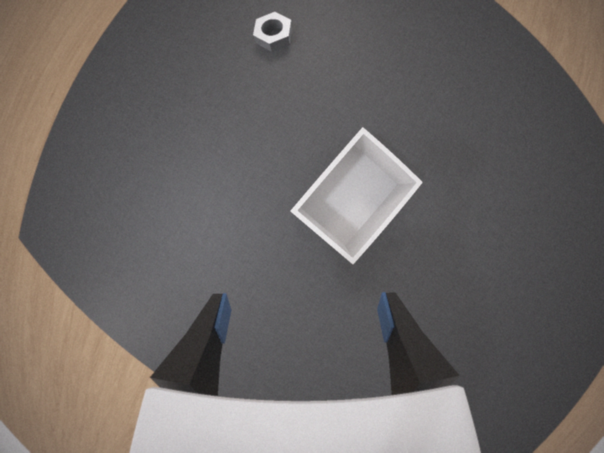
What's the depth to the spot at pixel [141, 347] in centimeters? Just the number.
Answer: 32
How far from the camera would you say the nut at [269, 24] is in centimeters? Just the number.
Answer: 26
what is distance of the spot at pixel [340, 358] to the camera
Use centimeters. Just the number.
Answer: 32
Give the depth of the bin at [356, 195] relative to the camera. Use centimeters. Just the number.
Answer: 29
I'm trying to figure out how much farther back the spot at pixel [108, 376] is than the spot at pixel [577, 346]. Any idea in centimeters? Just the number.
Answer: 84
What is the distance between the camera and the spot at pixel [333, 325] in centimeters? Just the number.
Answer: 31
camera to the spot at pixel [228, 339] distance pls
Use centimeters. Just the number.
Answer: 32
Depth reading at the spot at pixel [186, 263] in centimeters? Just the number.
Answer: 31
